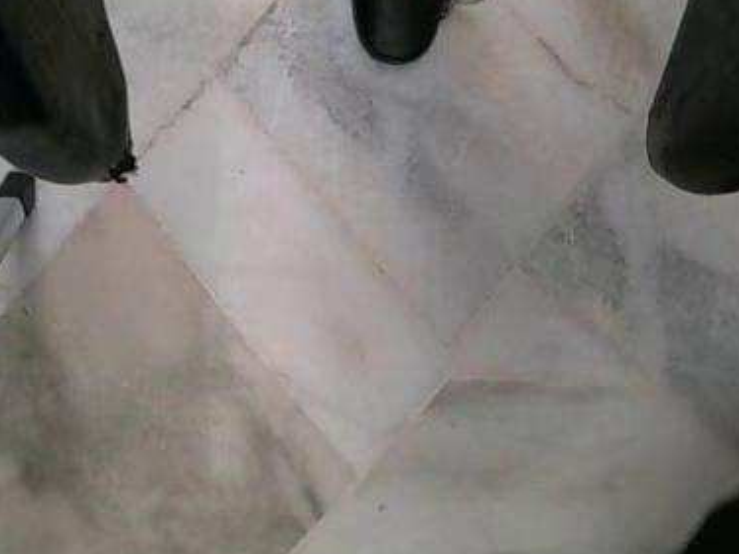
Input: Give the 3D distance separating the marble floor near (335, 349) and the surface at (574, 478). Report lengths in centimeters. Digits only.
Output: 21.4
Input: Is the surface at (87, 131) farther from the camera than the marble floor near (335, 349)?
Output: no
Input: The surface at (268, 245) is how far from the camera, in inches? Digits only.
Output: 24.1
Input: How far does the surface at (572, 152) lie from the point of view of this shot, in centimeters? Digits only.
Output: 59.9
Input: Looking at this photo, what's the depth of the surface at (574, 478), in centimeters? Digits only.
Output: 62.7
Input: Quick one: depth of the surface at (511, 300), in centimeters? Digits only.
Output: 61.4
